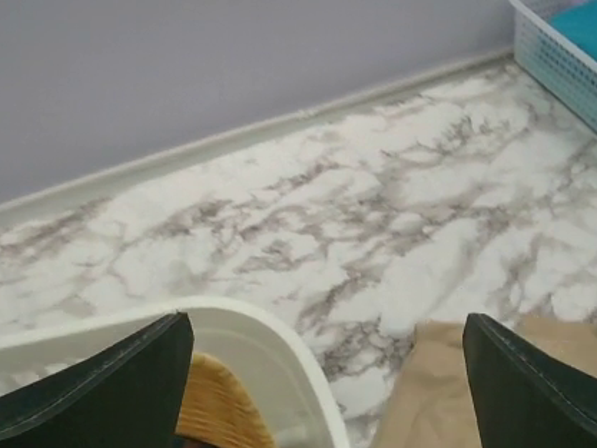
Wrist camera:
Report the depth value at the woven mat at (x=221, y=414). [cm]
36.3

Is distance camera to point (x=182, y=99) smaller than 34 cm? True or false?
False

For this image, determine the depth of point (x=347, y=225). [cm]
65.7

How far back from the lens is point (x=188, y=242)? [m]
0.637

